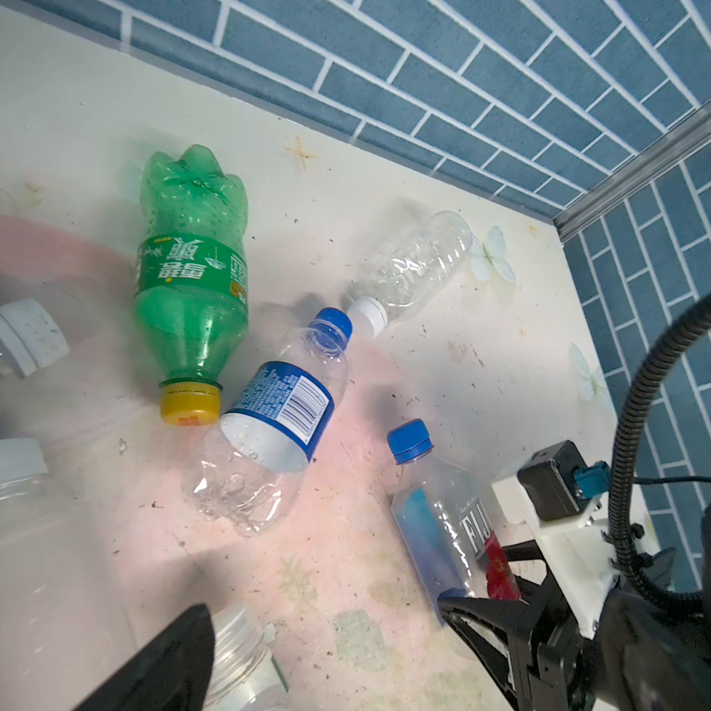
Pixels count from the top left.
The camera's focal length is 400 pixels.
Question: If the cloudy white-capped bottle at (6, 553) stays put and the green bottle at (191, 277) is nudged so they separate, which way is the green bottle at (191, 277) nudged, right or left, as the camera sees it?
Answer: right

Question: If the items were numbered upward starting from the bottom of the picture, which of the cloudy white-capped bottle at (6, 553) or the green bottle at (191, 277) gets the smaller number?
Answer: the cloudy white-capped bottle

Question: To push the cloudy white-capped bottle at (6, 553) off the nearer of the photo's left and right edges, which side of it do I poke, left or right?
Answer: right

Question: A vertical line starts at the photo's centre and slides sideways. To cross the green bottle at (191, 277) before reaching a side edge, which way should it slide, left or right?
Answer: left

